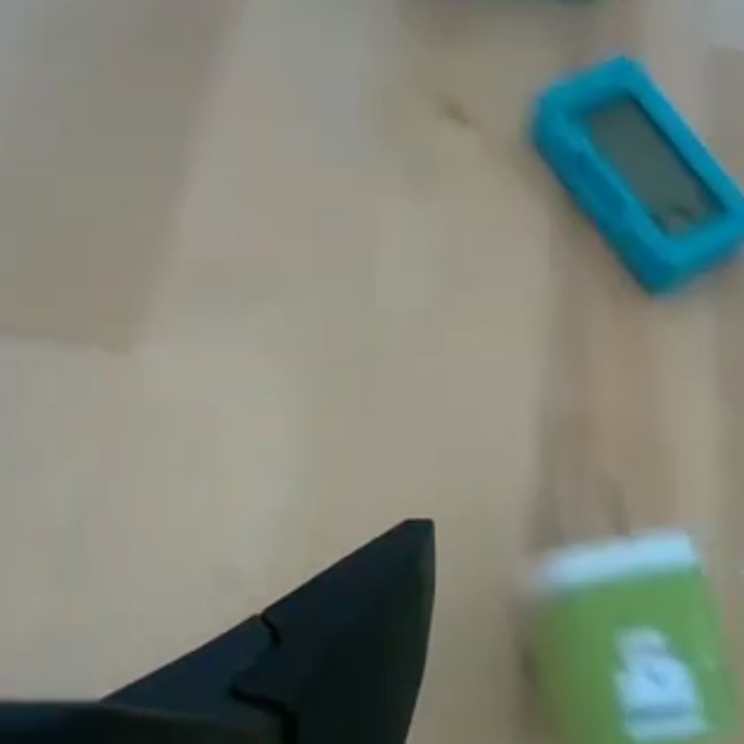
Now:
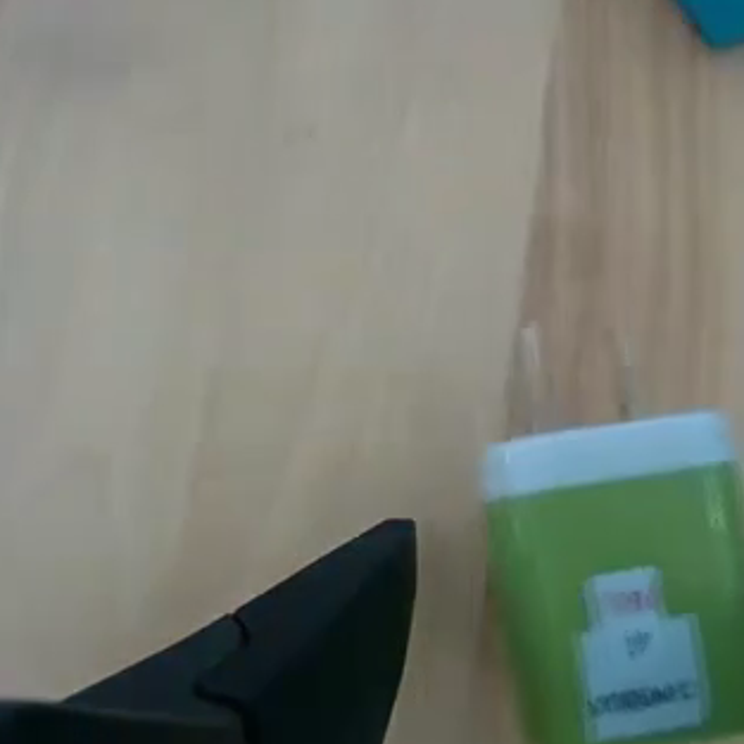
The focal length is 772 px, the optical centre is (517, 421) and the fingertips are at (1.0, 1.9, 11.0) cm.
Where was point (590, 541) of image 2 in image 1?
[616, 616]
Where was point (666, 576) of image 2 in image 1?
[670, 638]
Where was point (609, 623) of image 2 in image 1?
[637, 666]
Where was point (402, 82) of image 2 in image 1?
[446, 310]
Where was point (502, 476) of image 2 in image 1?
[544, 575]
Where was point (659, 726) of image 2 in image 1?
[677, 731]
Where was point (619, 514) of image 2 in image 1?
[633, 598]
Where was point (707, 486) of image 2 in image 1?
[685, 580]
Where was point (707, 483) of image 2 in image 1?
[685, 579]
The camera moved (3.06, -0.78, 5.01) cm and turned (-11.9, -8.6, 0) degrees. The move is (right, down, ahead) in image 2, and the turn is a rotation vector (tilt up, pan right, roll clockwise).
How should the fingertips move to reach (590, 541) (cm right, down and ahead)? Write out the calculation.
In image 1: (616, 616)
Lens distortion: small
With the camera's turn undone = (616, 616) rotated by (11.9, 8.6, 0) degrees = (732, 455)
Shift in x = 732 - 590 = 142 px
Pixels from centre = 732 - 517 = 215 px
Depth = (focal length × move right - pixels from centre × move ahead) / shift = (772 × 3.06 - 215 × 5.01) / 142 = (2362.32 - 1077.15) / 142 = 1285.17 / 142 = 9.1 cm
Right of the camera = (x - centre x) × depth / focal length = (590 - 517) × 9.1 / 772 = 0.9 cm
Down from the camera = (y - centre y) × depth / focal length = (541 - 421) × 9.1 / 772 = 1.4 cm
Offset = (right, down, depth) - fingertips = (0.9, 1.4, 9.1) - (1.0, 1.9, 11.0) = (-0.1, -0.5, -1.9) cm
Between the fingers? maybe
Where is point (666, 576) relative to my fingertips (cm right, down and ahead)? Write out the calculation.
In image 1: (670, 638)
Lens distortion: small
With the camera's turn undone = (670, 638) rotated by (11.9, 8.6, 0) degrees = (787, 477)
Shift in x = 787 - 666 = 121 px
Pixels from centre = 787 - 517 = 270 px
Depth = (focal length × move right - pixels from centre × move ahead) / shift = (772 × 3.06 - 270 × 5.01) / 121 = (2362.32 - 1352.7) / 121 = 1009.62 / 121 = 8.3 cm
Right of the camera = (x - centre x) × depth / focal length = (666 - 517) × 8.3 / 772 = 1.6 cm
Down from the camera = (y - centre y) × depth / focal length = (576 - 421) × 8.3 / 772 = 1.7 cm
Offset = (right, down, depth) - fingertips = (1.6, 1.7, 8.3) - (1.0, 1.9, 11.0) = (0.6, -0.2, -2.7) cm
Between the fingers? maybe
